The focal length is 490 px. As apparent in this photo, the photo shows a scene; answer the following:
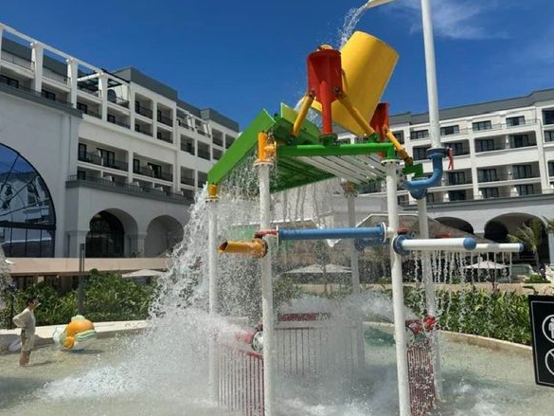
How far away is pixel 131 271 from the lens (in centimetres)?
2872

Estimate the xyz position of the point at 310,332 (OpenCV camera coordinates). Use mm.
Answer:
(559, 2093, 8320)

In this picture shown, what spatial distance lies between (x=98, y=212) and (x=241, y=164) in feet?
109

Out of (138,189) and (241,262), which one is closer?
(241,262)

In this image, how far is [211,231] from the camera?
306 inches

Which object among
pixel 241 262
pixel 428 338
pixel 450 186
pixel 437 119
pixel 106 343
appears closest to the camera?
pixel 437 119

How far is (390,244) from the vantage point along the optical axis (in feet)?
19.8

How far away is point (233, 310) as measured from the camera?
14081mm

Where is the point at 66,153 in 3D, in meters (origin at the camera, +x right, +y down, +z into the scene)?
(-15.13, -3.96, 34.92)

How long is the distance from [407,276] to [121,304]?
10423 millimetres

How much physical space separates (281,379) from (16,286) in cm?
1896

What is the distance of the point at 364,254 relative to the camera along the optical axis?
41.0 feet

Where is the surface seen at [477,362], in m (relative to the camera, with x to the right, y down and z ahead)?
(4.06, 3.12, 10.02)

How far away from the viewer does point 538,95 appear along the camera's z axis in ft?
177

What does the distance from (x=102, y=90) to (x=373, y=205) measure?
1260 inches

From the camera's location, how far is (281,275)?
18726 millimetres

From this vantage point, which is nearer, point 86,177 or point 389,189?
point 389,189

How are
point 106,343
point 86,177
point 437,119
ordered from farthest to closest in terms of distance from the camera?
point 86,177
point 106,343
point 437,119

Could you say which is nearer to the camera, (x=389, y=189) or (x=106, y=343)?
(x=389, y=189)

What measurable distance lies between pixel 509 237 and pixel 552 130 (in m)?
15.5

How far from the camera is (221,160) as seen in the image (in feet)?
24.3

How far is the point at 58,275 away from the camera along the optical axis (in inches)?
966

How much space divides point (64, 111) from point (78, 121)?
1495mm
